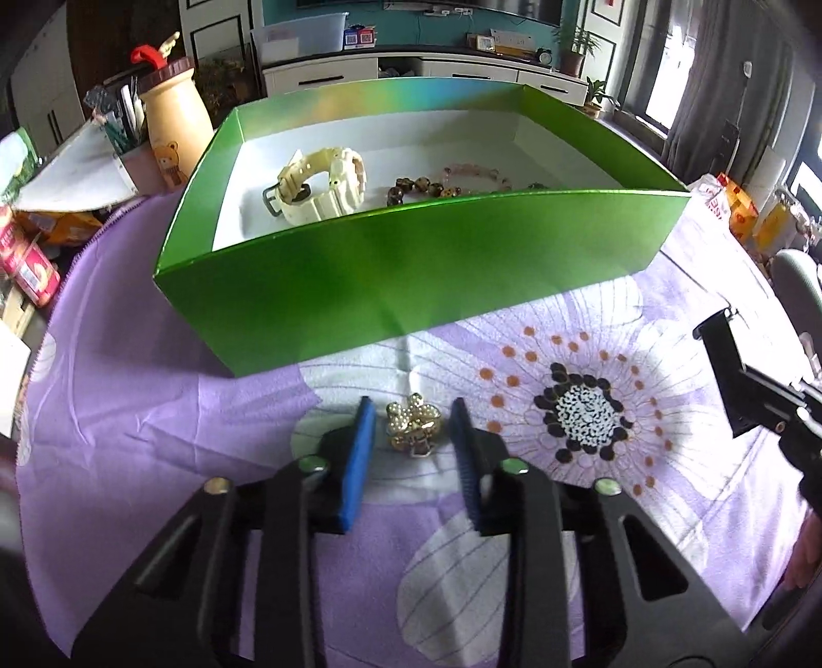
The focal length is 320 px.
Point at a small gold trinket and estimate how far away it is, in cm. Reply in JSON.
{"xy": [412, 427], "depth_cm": 11.7}
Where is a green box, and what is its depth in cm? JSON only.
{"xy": [289, 295], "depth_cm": 10.2}
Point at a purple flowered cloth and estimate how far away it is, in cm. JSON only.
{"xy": [595, 381], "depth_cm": 13.8}
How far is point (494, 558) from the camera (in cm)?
9.4
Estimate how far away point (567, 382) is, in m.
0.14
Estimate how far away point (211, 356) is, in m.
0.14
